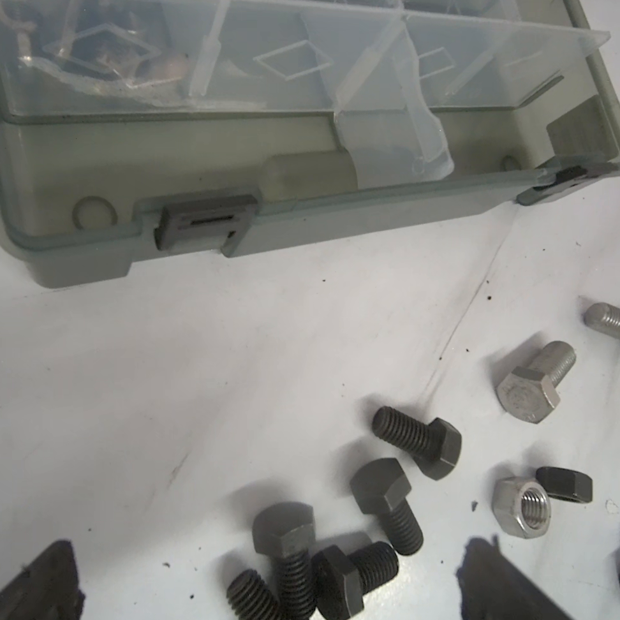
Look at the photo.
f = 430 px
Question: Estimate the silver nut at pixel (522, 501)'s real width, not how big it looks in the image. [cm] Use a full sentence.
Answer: From the image, the width of the silver nut at pixel (522, 501) is estimated at 2.9 cm.

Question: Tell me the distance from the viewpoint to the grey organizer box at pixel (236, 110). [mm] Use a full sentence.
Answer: Relative to the camera, the grey organizer box at pixel (236, 110) sits at a depth of 192 mm.

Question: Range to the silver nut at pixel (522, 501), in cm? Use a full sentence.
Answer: The silver nut at pixel (522, 501) sits 20.3 cm from the camera.

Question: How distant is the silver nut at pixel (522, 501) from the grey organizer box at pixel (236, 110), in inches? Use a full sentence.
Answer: The actual distance between the grey organizer box at pixel (236, 110) and the silver nut at pixel (522, 501) is close to 8.5 in.

